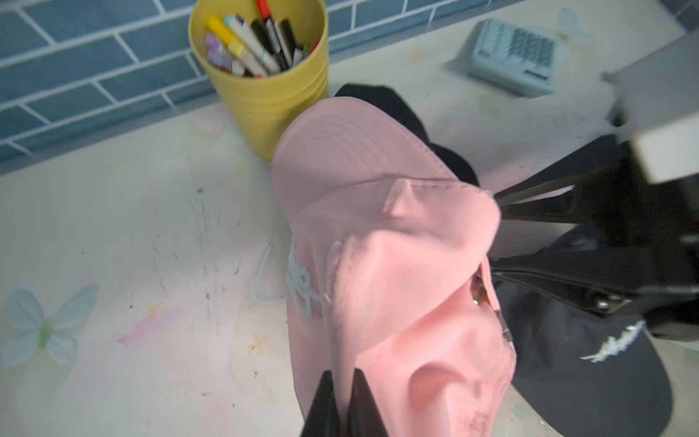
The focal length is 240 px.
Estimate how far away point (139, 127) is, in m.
0.37
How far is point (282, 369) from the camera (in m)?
0.28
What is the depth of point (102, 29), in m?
0.28
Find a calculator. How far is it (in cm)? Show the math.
Location: (513, 59)
Opposite edges: (475, 46), (553, 71)
Size in the image = √((553 − 475)² + (71 − 46)²) = 82 px
Real size ≈ 11.9 cm
Distance from the camera = focal length × real size / size in the image = 240 × 11.9 / 82 = 34.8 cm
